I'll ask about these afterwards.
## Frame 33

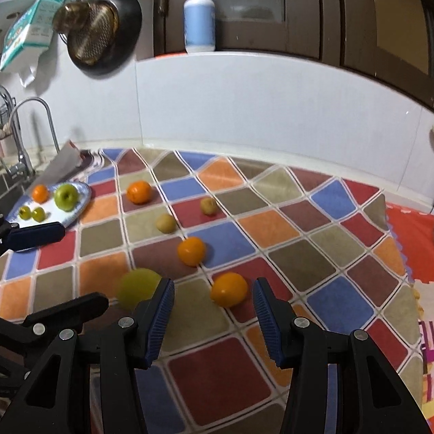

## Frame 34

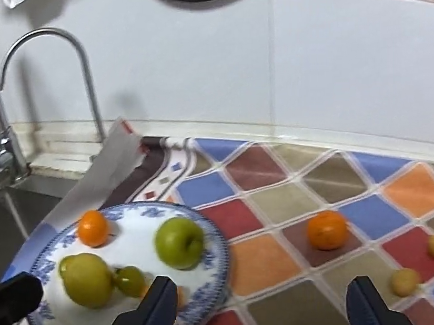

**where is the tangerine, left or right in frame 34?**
right

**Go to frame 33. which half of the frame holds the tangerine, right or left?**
left

